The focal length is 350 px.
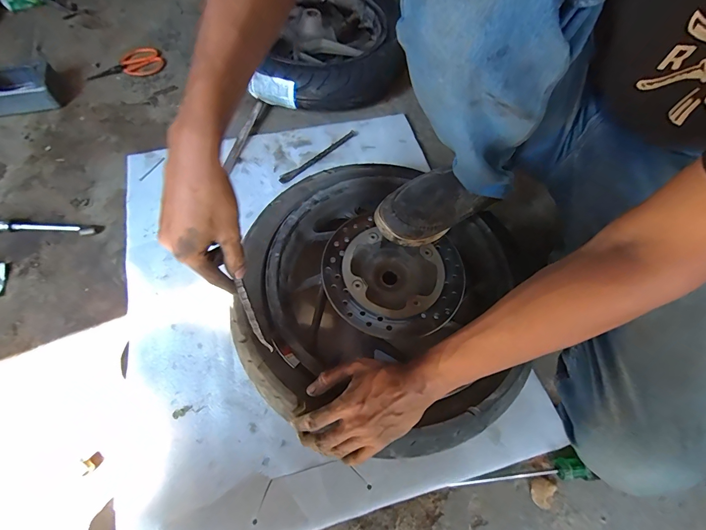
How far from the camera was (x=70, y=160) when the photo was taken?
751mm

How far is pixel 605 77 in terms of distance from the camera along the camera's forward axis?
0.36 metres

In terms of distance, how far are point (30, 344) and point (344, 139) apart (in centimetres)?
69.5

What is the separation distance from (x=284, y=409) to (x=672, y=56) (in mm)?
499

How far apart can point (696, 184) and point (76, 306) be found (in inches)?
32.16

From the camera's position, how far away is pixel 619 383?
12.66 inches

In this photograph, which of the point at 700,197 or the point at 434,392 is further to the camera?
the point at 434,392

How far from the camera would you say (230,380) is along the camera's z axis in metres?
0.57

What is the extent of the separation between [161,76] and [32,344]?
681mm

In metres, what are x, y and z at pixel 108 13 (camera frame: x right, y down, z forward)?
(-0.682, -0.701, 0.965)

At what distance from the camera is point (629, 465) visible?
1.001 ft

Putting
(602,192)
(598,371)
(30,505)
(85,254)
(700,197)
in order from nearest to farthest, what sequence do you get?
(700,197), (598,371), (602,192), (30,505), (85,254)

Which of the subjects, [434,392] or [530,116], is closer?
[530,116]

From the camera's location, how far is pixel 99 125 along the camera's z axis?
0.80 m

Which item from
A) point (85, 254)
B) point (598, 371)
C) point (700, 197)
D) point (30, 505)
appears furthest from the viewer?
point (85, 254)

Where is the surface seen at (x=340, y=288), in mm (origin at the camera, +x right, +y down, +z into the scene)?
(-18, 34, 511)

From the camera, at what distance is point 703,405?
1.007 ft

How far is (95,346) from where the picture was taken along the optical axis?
0.58 meters

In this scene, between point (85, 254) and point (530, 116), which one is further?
point (85, 254)

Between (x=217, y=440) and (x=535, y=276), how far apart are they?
0.49 m

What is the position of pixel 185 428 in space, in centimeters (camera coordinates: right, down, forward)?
(-25.3, 24.7, 52.4)

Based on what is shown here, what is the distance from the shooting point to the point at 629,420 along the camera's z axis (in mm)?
307

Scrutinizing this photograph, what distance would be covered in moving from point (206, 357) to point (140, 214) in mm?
326
